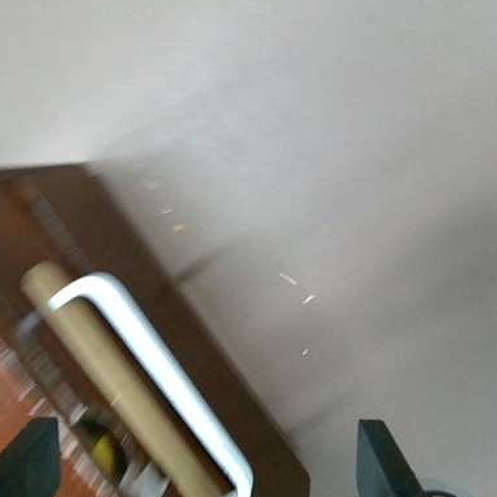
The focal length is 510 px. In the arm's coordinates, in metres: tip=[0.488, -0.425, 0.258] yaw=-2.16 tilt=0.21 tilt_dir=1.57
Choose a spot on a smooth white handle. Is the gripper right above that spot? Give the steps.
Smooth white handle: pixel (102, 289)
Where the gripper would land: (285, 249)
Gap right in the image ≈ -0.086 m
Gap up in the image ≈ 0.012 m (as if seen from straight overhead; perspective puts the point's pixel below the landing spot)
Image right, in the arm's axes = (cos(yaw), sin(yaw)) = (cos(-2.16), sin(-2.16)) = (-0.556, -0.831)
Image up, in the arm's axes = (-sin(yaw), cos(yaw)) = (0.831, -0.556)
Move = gap right × image right + gap up × image up = -0.086 × (-0.556, -0.831) + 0.012 × (0.831, -0.556) = (0.058, 0.065) m
New position = tip + move = (0.488, -0.425) + (0.058, 0.065) = (0.546, -0.360) m
Length of the move = √(0.058² + 0.065²) = 0.087 m
Lined up (within 0.02 m)? 0.087 ≥ 0.02, so no
